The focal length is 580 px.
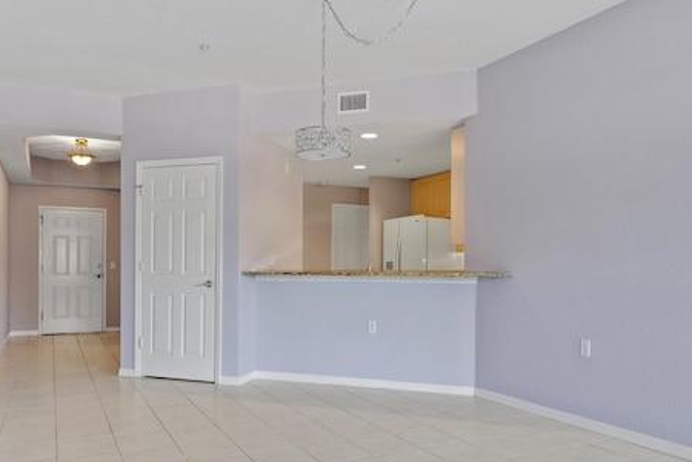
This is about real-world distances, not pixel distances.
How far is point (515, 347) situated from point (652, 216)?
1.38 m

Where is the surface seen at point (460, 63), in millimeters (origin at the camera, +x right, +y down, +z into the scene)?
(894, -1310, 4770)

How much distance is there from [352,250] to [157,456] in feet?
22.0

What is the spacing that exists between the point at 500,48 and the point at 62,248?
7.12 metres

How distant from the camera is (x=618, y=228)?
3710mm

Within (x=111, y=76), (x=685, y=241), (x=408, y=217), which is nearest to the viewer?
(x=685, y=241)

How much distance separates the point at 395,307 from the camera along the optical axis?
5.00m

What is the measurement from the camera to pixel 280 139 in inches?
224

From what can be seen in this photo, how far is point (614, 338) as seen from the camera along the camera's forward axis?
3.69m

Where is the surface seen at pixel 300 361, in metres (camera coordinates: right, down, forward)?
(-0.42, 1.18, 5.22)

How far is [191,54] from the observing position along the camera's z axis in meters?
4.45

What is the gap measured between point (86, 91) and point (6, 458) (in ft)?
11.2

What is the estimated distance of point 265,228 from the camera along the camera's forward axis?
556 centimetres

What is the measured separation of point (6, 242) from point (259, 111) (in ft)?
15.6

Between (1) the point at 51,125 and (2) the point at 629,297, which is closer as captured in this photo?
(2) the point at 629,297

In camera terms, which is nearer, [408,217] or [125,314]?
[125,314]

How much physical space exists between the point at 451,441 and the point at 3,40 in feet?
13.4

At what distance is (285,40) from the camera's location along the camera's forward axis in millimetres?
4219

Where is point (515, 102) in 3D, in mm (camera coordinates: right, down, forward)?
(1264, -955, 4536)

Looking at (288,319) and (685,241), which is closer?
(685,241)

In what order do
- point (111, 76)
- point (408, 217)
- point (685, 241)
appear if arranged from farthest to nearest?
point (408, 217)
point (111, 76)
point (685, 241)

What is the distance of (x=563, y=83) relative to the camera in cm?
414

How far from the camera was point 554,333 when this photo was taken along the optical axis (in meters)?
4.09
